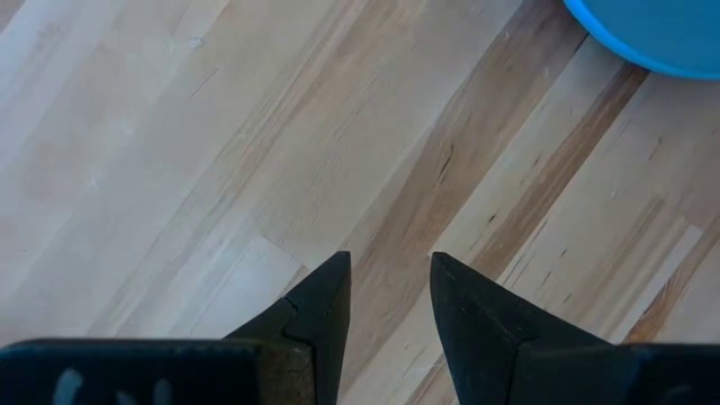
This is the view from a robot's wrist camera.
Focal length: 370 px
### Are the camera and the surface at (242, 106) separated by more than 10 cm?
yep

### Checking: how far is the surface at (185, 154) from the surface at (396, 235) (centimetres)?
13.1

### Is it the surface at (57, 358) or the surface at (185, 154) that's farther from the camera?
surface at (185, 154)

### Is the distance from the camera to the surface at (92, 16) smaller than the distance from the camera to the surface at (452, 318)?
nope

